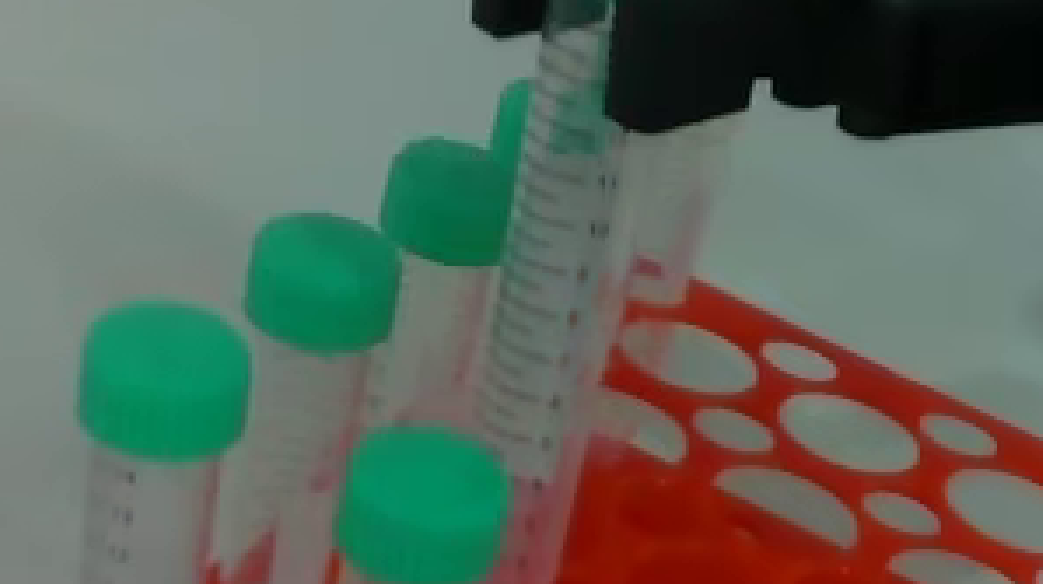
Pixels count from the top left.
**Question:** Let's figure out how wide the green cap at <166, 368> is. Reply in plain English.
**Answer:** Just about 0.020 meters.

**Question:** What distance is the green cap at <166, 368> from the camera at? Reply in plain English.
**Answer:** It's about 0.258 meters away.

